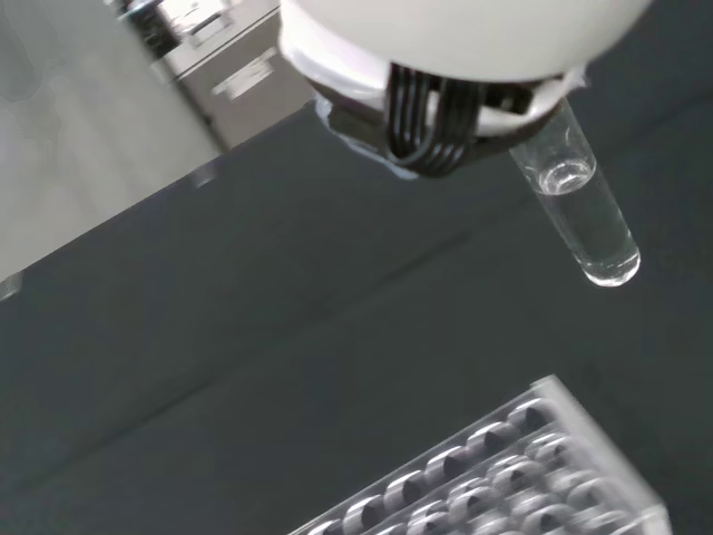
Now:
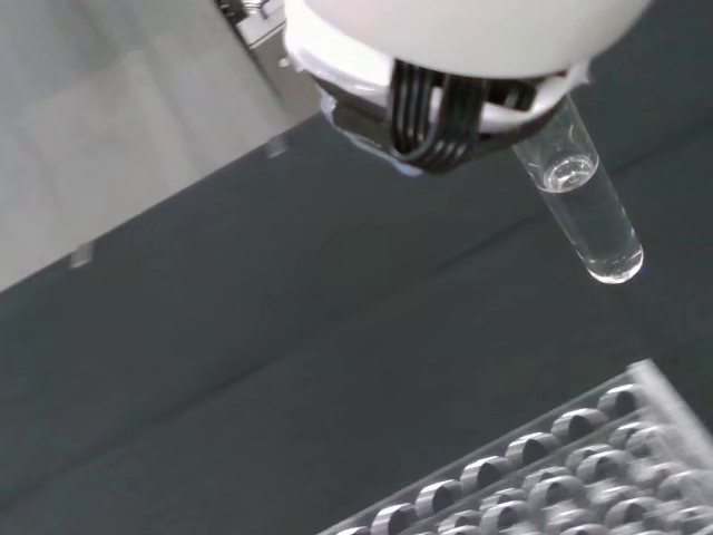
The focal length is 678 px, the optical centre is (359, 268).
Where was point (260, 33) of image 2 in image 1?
[191, 62]
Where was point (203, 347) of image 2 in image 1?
[130, 380]
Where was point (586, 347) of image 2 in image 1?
[505, 363]
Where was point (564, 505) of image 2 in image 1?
[487, 515]
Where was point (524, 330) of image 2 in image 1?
[447, 349]
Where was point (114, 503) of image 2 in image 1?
out of view
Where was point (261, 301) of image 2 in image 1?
[190, 331]
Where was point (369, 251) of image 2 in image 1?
[297, 277]
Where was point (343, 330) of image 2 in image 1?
[273, 357]
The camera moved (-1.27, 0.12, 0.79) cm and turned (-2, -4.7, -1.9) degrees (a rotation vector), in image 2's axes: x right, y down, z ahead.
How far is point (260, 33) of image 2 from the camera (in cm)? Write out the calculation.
Match in image 1: (191, 62)
Lens distortion: small
Corrected for the turn = (191, 62) rotated by (2, 4.7, 1.9) degrees = (255, 35)
Disparity in x = 255 - 260 = -5 px, too small to triangulate
Depth ~ 205.6 cm
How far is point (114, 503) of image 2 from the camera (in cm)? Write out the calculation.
Match in image 1: out of view, so can't triangulate
Depth ~ 50.3 cm
